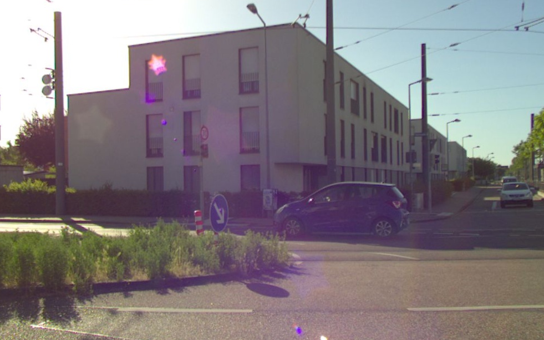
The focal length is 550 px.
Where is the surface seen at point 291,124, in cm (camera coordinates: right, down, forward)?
(91, -214, 2722)

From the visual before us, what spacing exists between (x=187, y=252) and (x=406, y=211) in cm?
735

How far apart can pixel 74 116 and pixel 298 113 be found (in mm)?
13188

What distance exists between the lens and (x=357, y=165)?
39.1m

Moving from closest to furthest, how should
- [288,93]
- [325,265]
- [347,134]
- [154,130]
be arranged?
[325,265], [288,93], [154,130], [347,134]

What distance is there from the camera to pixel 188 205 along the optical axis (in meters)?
24.6

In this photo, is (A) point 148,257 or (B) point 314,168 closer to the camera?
(A) point 148,257

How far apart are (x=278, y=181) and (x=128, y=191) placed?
8.37 m

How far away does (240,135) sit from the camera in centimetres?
2808

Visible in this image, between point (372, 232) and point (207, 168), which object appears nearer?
point (372, 232)

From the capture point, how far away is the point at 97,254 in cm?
855

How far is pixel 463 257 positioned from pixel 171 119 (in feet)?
66.3

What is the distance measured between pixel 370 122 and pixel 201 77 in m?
18.5

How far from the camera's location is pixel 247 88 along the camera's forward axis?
107 feet

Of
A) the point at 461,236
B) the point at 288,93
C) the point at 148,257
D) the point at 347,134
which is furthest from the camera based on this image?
the point at 347,134

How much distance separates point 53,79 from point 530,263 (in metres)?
23.0

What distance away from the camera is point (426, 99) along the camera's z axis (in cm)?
3885

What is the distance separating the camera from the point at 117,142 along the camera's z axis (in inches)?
1183

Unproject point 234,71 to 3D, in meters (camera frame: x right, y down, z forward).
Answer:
(-1.98, -4.85, 28.11)

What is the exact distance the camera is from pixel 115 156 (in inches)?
1185

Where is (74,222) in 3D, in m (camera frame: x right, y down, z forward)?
(-8.90, 2.27, 23.95)

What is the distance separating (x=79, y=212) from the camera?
26316 mm

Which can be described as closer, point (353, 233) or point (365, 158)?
point (353, 233)
